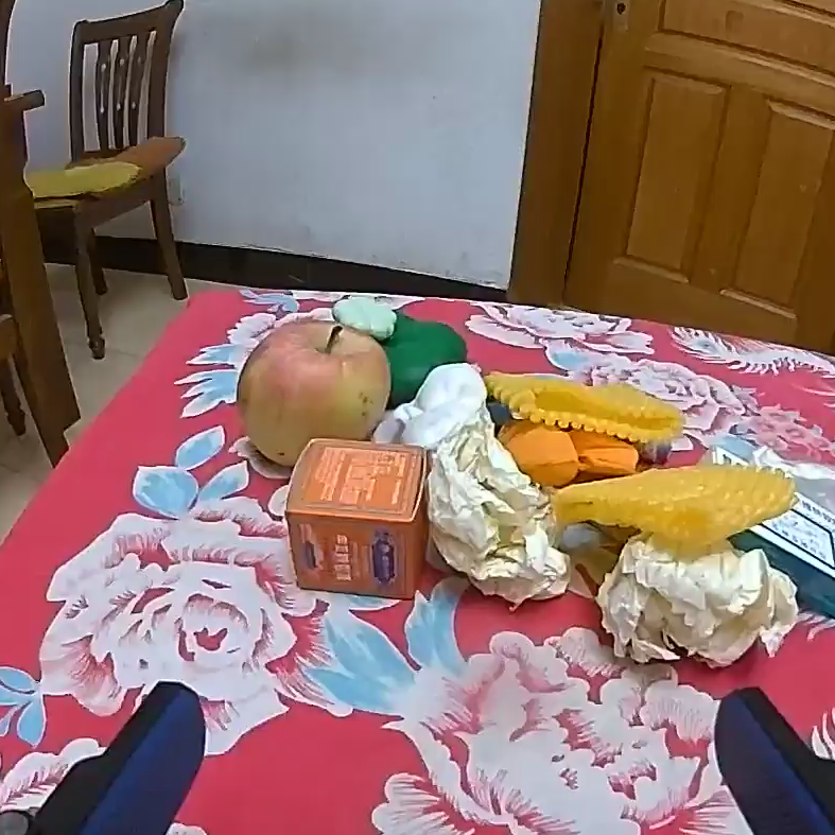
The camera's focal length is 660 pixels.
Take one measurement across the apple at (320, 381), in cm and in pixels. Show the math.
Physical size ≈ 7.2 cm
Edges: (240, 412), (385, 358)
Size in the image = sqrt((385 - 240)^2 + (412 - 358)^2) = 155 px
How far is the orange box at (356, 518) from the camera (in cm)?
25.6
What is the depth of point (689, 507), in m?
0.207
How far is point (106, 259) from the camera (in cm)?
191.1
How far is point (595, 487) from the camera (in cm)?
24.0
